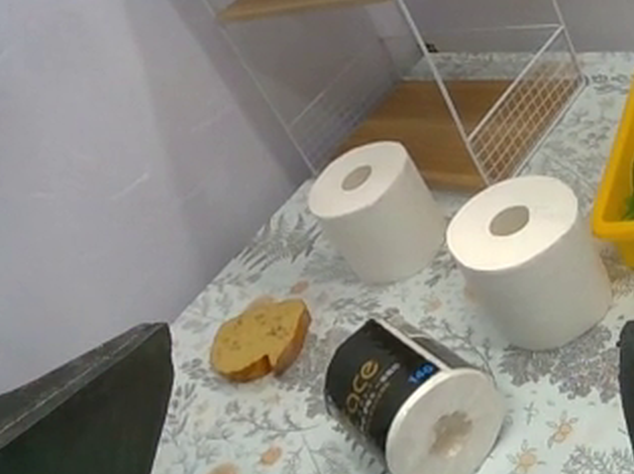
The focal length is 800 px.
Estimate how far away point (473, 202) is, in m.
0.676
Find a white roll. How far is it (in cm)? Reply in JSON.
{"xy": [523, 249], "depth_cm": 60.5}
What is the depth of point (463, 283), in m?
0.764
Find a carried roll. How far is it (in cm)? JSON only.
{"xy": [414, 406], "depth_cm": 54.9}
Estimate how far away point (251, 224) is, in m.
1.048
